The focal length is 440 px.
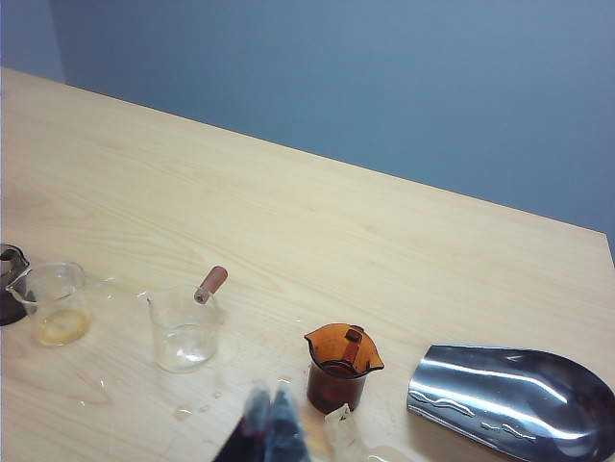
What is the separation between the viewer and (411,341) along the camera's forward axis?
0.480m

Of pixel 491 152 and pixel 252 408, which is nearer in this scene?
pixel 252 408

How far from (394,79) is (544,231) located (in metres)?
0.344

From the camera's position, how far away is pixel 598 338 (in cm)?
51.6

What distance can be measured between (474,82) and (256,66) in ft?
1.240

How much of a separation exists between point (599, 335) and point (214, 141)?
2.275 ft

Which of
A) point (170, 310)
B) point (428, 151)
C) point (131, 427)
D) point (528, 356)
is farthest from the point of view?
point (428, 151)

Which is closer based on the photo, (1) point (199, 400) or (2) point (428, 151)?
(1) point (199, 400)

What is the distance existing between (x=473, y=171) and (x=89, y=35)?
81.4 centimetres

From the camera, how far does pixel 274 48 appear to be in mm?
764

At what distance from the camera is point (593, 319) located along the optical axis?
54.5cm

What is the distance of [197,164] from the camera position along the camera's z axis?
2.506ft

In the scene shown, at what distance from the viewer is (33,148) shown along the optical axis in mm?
744

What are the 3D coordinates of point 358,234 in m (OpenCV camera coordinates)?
(0.067, 0.007, 0.639)

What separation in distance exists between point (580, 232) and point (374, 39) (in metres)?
0.457

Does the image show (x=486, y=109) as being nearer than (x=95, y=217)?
No

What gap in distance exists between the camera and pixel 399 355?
461 mm

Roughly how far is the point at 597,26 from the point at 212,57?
618 mm

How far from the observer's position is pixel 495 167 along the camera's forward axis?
28.60 inches

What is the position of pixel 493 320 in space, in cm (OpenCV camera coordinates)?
(21.5, 10.7, 52.2)

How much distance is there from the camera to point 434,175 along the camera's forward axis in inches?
30.50

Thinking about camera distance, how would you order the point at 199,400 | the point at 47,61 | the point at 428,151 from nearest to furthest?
the point at 199,400 < the point at 428,151 < the point at 47,61

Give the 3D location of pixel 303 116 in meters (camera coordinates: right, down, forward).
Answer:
(-0.018, -0.209, 0.812)
